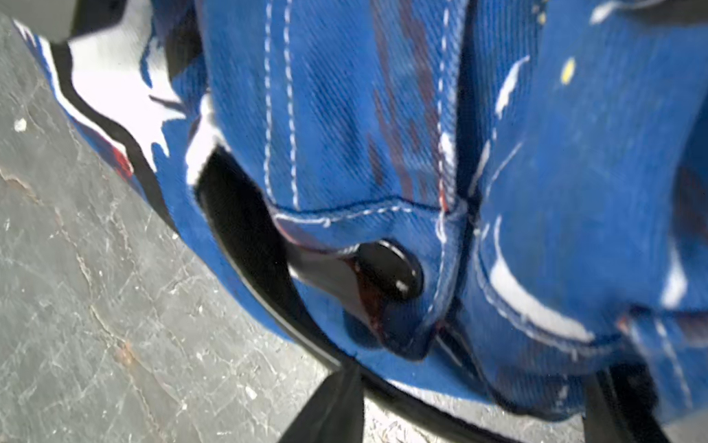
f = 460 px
point (x=131, y=312) depth ... 10 in
nearer the camera, point (x=160, y=14) or point (x=343, y=14) ... point (x=343, y=14)
dist point (x=131, y=312) to point (x=343, y=14) ... 8 in
point (x=426, y=200) distance from lens ... 4 in
point (x=460, y=132) distance from viewpoint ... 3 in
